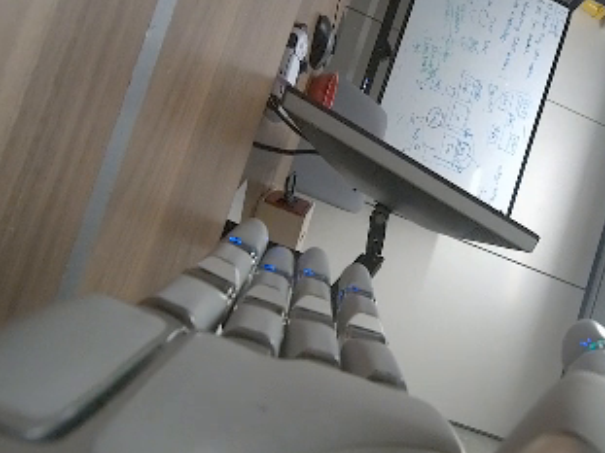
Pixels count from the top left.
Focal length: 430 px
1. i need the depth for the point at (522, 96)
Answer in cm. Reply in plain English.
The distance between the lens and the point at (522, 96) is 199.1 centimetres.
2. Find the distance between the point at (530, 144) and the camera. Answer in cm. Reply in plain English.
Relative to the camera, the point at (530, 144) sits at a depth of 197.8 centimetres.
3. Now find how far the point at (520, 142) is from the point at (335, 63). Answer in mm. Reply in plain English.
A string stretched from the point at (335, 63) to the point at (520, 142) would measure 970 millimetres.
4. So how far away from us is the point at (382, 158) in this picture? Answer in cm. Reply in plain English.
Looking through the camera, the point at (382, 158) is about 54.0 centimetres away.
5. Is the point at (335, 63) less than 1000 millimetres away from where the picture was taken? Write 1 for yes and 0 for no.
0
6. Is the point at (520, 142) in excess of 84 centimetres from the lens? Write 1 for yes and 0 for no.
1
